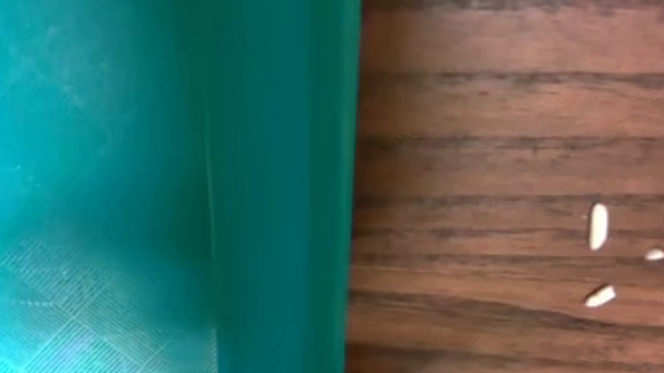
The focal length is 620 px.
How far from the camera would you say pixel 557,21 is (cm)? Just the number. 8.0
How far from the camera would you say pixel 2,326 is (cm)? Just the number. 8.6
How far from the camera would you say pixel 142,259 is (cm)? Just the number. 8.2
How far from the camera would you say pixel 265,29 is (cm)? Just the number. 7.3
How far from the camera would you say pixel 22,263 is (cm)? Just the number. 8.2
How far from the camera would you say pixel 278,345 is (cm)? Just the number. 8.6
